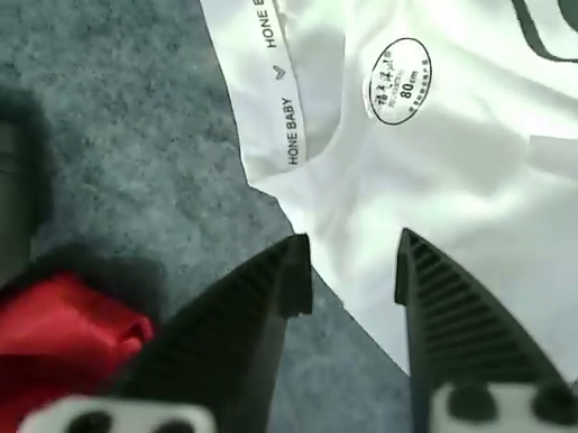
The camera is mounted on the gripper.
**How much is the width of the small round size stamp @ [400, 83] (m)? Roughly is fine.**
0.02 m

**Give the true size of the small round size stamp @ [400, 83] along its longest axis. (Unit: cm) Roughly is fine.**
3 cm

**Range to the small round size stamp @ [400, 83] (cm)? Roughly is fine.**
19 cm

